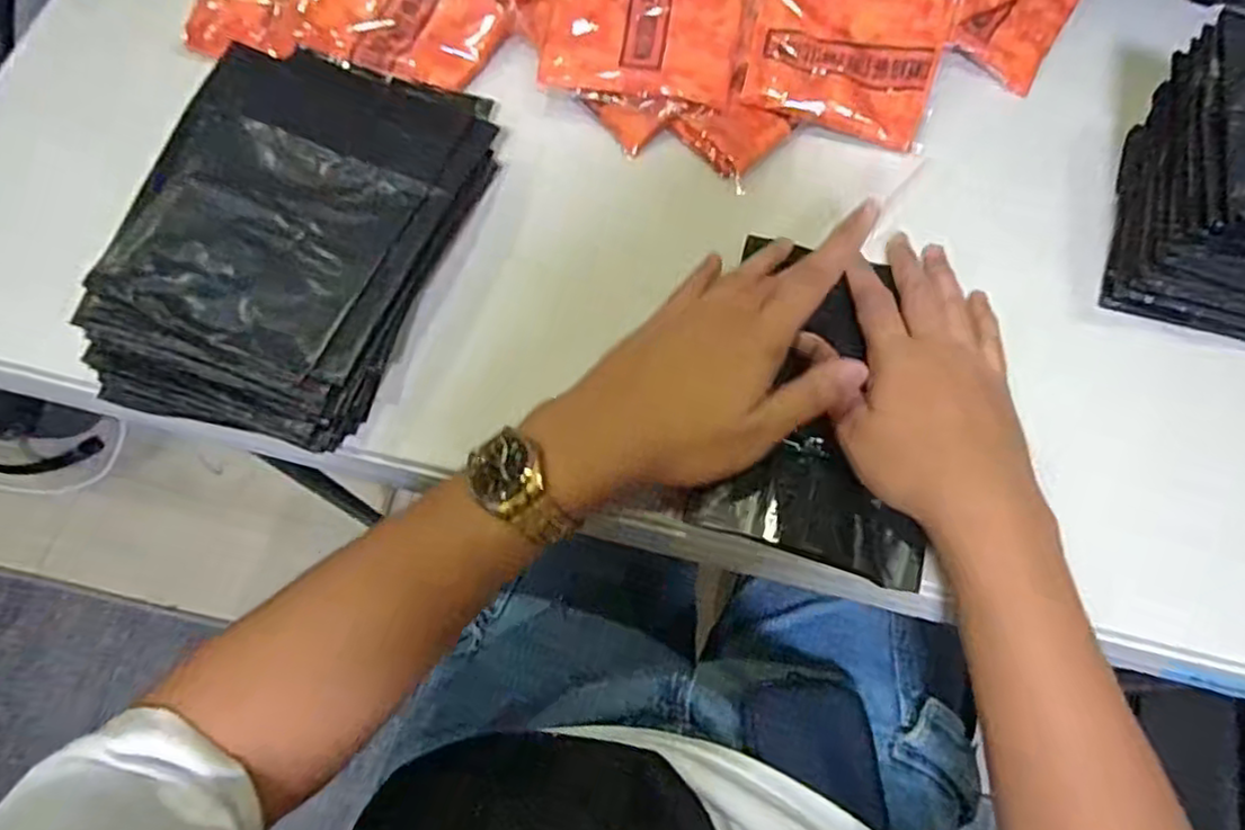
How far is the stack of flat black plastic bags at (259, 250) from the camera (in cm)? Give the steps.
Endpoints: (370, 71), (186, 420)
True size ≈ 22.8 cm
Apparent size = √((370 - 186)² + (420 - 71)²) = 395 px
Focal length ≈ 760 px
Distance from the camera = focal length × true size / apparent size = 760 × 22.8 / 395 = 43.9 cm
